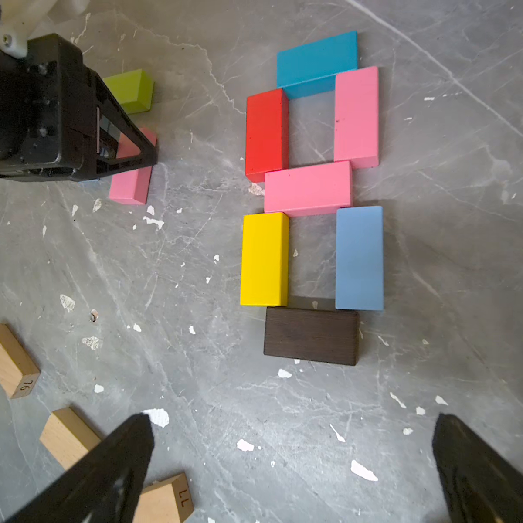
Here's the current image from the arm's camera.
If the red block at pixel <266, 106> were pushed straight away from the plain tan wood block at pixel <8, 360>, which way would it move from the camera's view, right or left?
right

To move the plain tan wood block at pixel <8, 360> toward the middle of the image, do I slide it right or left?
right

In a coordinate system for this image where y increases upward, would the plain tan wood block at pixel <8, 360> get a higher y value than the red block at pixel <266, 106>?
no

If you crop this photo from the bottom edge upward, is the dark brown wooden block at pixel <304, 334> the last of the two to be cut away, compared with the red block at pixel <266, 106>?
no

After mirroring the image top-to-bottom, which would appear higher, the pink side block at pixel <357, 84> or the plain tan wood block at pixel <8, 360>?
the plain tan wood block

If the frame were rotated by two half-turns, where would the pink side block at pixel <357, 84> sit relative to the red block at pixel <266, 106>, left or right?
right

